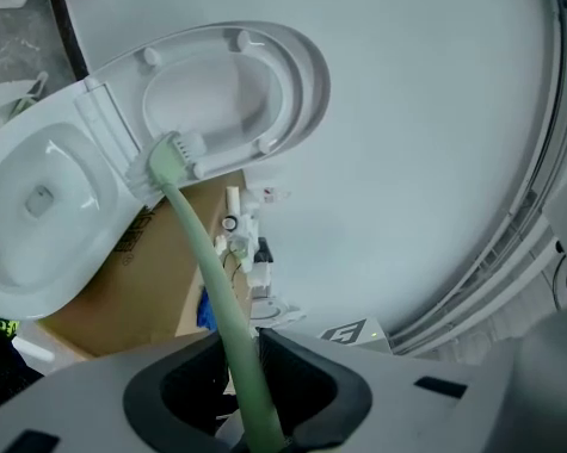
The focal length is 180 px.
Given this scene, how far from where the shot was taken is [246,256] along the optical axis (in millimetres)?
688

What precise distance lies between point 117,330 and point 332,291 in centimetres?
145.2

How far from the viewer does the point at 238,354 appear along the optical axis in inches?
3.35

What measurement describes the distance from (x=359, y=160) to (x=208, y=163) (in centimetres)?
61.8

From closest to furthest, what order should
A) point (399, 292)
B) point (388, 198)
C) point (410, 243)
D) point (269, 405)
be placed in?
1. point (269, 405)
2. point (388, 198)
3. point (410, 243)
4. point (399, 292)

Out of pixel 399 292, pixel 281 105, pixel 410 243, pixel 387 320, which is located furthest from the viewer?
pixel 387 320

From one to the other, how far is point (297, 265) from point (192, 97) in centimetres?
104.9

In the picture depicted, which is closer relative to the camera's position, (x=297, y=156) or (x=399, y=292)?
(x=297, y=156)

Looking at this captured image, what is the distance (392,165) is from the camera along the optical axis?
773 millimetres

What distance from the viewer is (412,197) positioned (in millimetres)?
890

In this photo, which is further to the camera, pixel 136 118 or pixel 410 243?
pixel 410 243

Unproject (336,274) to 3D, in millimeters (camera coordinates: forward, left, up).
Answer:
(1282, -386, -344)

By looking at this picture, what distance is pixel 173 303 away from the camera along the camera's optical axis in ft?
0.904

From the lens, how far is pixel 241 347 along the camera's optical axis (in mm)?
88

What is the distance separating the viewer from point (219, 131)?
48.4 centimetres

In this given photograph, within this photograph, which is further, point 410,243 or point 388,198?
point 410,243

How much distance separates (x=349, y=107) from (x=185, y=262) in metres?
0.745

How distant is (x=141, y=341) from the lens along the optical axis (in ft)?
0.687

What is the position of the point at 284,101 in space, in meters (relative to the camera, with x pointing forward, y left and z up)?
(0.412, -0.014, 0.314)

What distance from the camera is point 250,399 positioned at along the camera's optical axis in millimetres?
68

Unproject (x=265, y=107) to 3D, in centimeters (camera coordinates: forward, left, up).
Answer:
(47.4, 4.0, 34.5)

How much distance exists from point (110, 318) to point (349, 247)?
1.152 m

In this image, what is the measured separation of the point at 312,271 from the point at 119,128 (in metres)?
1.247
